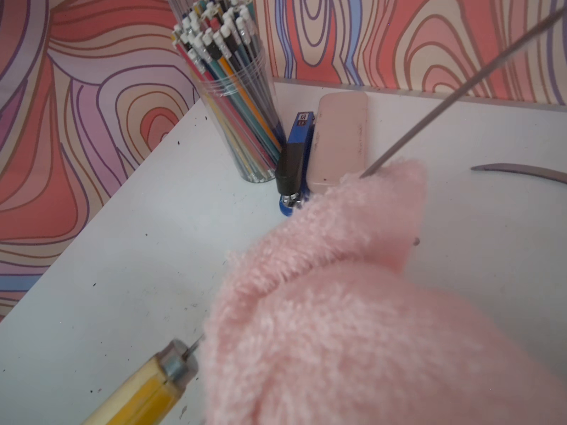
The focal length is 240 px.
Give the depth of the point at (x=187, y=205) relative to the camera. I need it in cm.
35.9 cm
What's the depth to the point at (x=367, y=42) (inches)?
15.1 in
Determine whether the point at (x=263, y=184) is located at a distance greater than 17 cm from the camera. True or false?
true
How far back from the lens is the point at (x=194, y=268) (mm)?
300 mm
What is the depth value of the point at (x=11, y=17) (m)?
0.297 m
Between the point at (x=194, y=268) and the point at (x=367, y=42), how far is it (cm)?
41.0 cm
